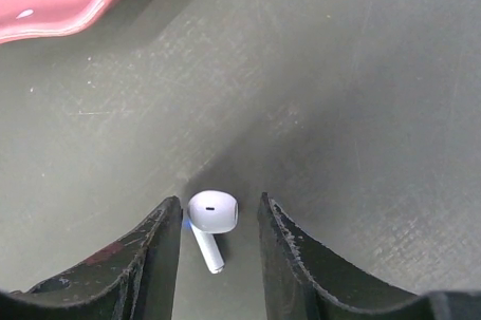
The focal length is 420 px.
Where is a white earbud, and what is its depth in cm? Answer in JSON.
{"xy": [213, 209], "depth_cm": 14.6}
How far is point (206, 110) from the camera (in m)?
0.15
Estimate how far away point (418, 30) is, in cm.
13.4
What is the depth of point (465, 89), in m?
0.13
